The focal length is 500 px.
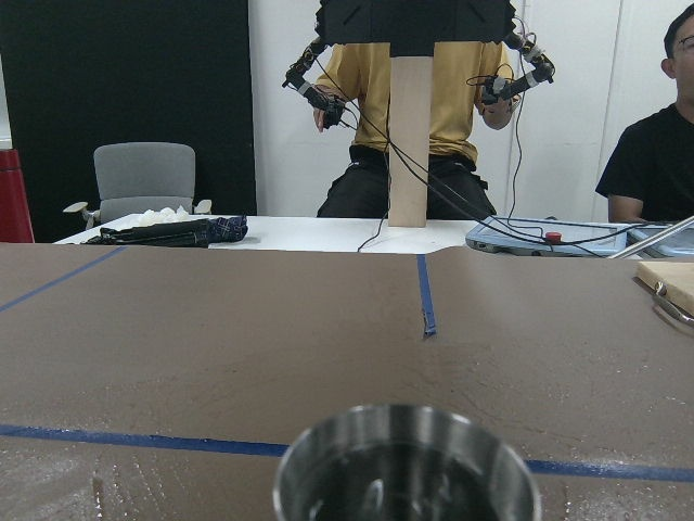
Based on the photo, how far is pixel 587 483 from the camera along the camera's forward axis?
0.255 metres

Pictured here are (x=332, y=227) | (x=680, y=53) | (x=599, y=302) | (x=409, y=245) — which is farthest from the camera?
(x=680, y=53)

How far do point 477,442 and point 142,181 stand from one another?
7.558ft

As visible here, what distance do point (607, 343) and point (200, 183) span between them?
2.231 meters

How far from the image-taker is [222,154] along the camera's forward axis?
2.359 meters

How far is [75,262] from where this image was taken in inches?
24.59

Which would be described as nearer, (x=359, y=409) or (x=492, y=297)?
(x=359, y=409)

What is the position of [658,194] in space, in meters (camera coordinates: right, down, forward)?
(0.929, -0.205, 1.502)

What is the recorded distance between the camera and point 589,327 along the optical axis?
436 mm

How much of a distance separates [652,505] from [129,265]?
56.7 cm

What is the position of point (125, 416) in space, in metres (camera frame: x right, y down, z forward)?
(-0.138, 0.095, 0.312)

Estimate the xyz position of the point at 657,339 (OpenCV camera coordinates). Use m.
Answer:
(0.254, 0.062, 0.413)

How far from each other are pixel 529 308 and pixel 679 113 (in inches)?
54.94

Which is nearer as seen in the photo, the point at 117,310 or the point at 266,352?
the point at 266,352

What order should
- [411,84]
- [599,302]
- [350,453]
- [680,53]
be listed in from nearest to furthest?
[350,453]
[599,302]
[411,84]
[680,53]

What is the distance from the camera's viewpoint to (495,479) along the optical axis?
25.8 centimetres

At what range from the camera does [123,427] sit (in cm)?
30.2

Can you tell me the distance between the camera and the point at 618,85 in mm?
2310

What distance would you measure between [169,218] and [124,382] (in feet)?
3.119

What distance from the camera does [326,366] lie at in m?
0.373

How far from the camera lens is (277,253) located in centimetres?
65.9

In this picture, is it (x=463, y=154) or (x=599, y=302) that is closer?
(x=599, y=302)
